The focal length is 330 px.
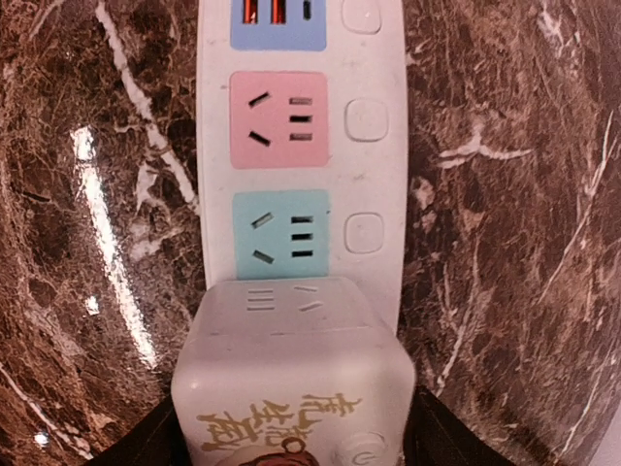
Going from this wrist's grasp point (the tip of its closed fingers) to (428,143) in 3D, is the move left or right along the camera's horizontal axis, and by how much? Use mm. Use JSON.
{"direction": "right", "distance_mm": 62}

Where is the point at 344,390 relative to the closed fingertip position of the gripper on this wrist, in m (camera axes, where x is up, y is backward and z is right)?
(0.018, 0.027, 0.009)

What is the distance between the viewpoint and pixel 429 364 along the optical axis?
0.599 feet

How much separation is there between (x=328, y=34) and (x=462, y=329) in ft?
0.574

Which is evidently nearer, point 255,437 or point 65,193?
point 255,437

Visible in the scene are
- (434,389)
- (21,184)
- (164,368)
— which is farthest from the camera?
(434,389)

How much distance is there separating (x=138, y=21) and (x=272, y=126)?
3.39 inches

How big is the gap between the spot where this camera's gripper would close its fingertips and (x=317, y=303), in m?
0.032

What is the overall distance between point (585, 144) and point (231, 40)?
9.45 inches

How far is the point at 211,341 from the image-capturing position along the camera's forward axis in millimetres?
74

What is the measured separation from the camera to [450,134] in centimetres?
15.3

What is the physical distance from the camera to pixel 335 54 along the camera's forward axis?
10.6cm

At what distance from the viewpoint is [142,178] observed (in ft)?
0.433

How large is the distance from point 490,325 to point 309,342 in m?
0.168

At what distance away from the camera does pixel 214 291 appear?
10.5 cm

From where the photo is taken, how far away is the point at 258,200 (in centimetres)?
11.4

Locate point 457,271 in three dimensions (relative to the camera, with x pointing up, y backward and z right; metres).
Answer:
(-0.021, -0.171, 0.087)

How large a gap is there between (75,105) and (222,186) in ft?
0.283

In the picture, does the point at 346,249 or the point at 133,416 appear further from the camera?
the point at 133,416

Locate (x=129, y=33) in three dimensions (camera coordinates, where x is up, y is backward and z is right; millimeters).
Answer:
(89, -116, -77)

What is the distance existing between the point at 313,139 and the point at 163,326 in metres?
0.111

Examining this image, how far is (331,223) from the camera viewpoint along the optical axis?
0.394ft

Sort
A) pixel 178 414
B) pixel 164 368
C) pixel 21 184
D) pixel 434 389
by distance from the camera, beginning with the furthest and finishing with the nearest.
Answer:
1. pixel 434 389
2. pixel 164 368
3. pixel 21 184
4. pixel 178 414

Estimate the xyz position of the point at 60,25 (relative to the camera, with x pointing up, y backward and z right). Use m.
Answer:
(0.099, -0.107, -0.114)

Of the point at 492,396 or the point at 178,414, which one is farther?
the point at 492,396

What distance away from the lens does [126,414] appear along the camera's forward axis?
15.5 cm

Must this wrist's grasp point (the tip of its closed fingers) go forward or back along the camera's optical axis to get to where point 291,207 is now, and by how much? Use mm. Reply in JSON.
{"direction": "forward", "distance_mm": 23}
